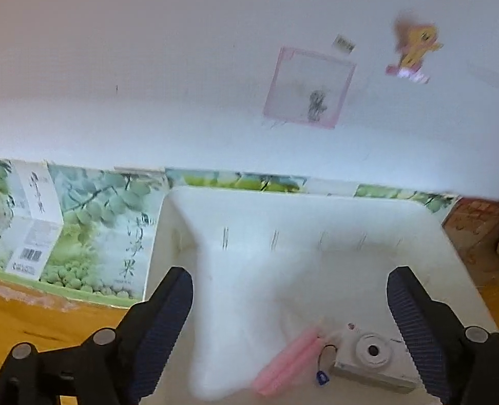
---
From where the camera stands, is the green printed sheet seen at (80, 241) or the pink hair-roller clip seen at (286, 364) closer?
pink hair-roller clip

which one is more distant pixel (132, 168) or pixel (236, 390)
pixel (132, 168)

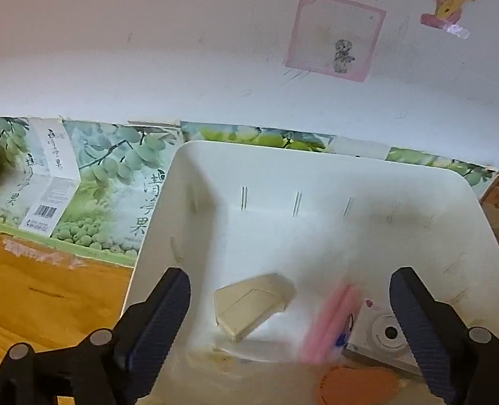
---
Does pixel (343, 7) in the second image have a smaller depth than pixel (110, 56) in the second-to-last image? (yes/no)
Yes.

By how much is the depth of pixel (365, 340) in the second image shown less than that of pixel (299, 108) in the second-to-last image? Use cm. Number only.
4.9

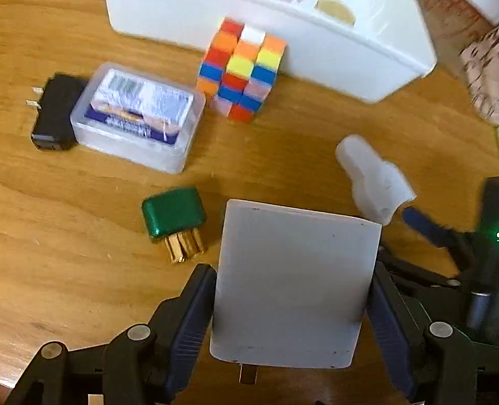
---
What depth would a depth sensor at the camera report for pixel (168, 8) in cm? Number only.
21.4

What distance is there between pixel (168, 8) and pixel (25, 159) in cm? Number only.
16.4

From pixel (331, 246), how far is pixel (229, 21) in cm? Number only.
20.5

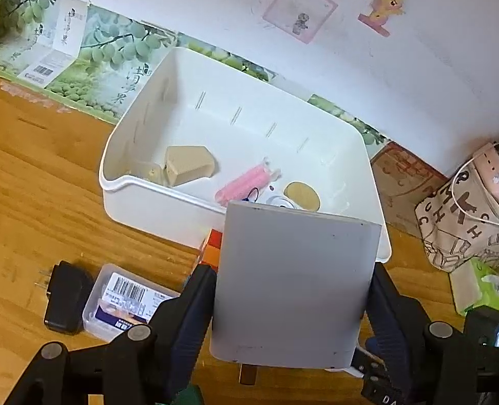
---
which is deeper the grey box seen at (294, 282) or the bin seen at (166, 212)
bin

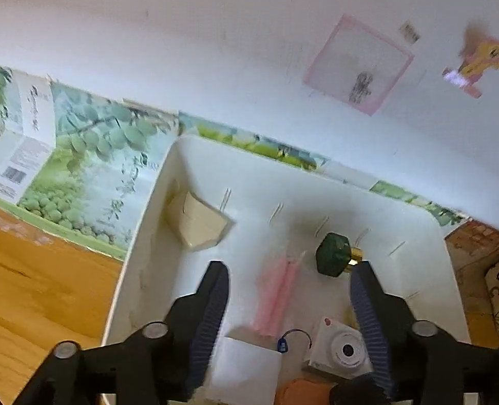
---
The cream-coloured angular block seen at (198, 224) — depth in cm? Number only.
30.8

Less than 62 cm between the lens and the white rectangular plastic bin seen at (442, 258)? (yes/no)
Yes.

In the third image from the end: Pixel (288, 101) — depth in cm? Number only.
28.4

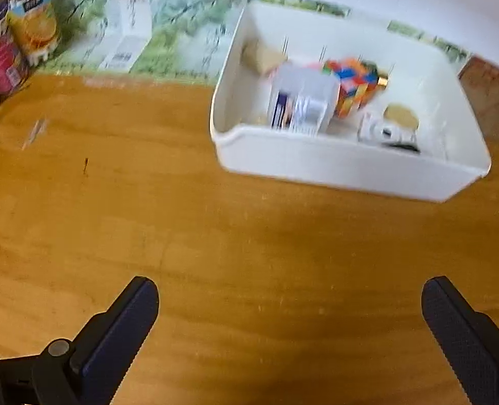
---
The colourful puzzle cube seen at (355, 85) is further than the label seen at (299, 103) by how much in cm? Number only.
9.1

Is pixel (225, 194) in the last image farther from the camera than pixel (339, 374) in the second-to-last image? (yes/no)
Yes.

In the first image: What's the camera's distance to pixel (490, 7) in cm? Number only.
20.0

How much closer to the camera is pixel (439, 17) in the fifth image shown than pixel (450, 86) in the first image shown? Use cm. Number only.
8.0

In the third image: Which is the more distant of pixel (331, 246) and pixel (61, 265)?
pixel (61, 265)

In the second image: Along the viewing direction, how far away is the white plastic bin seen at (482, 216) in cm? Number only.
25.5

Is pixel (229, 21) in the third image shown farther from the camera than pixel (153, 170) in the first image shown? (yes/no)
No.

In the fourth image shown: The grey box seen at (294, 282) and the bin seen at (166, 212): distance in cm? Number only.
19.7

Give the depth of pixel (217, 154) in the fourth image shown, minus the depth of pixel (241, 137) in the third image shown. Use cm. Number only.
16.7

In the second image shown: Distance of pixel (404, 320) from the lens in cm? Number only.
9.4

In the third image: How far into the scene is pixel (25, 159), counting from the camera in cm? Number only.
20.0

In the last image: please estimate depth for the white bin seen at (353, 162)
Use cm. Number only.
29.6

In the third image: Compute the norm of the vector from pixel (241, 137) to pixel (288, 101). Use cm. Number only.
6.5

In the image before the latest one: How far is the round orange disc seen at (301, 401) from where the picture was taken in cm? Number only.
23.1

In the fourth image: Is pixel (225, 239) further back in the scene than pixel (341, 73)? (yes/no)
No.

